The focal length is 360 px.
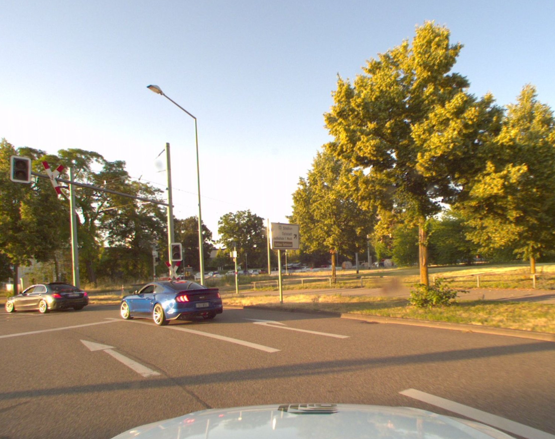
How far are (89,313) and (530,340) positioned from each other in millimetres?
16088

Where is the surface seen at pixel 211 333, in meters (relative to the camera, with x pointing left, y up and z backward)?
(1.61, -2.81, -8.88)

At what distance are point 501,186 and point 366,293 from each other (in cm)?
923

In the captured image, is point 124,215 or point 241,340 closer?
point 241,340

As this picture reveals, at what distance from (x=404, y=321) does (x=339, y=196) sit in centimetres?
569

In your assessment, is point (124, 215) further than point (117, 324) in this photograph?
Yes

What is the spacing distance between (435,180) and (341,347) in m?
8.16

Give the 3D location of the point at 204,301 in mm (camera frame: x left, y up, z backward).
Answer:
(2087, -2359, -10470)

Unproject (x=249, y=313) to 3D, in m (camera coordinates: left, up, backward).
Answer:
(0.98, -3.37, -12.91)

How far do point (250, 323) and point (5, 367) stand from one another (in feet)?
18.4

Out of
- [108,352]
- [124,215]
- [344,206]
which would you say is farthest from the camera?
[124,215]

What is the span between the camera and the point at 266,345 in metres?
7.09

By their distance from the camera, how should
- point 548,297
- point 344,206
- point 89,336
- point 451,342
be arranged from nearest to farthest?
point 451,342 → point 89,336 → point 548,297 → point 344,206

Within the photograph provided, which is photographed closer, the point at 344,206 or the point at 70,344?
the point at 70,344

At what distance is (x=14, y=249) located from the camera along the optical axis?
26.8 metres

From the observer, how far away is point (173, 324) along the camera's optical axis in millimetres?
10634

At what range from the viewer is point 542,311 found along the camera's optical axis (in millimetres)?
8925

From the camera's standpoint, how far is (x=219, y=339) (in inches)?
317

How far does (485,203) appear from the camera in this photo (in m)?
12.1

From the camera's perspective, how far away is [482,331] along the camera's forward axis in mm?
7465

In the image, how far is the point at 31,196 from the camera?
26477 mm

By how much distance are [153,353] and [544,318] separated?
877 centimetres

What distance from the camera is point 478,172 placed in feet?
34.2
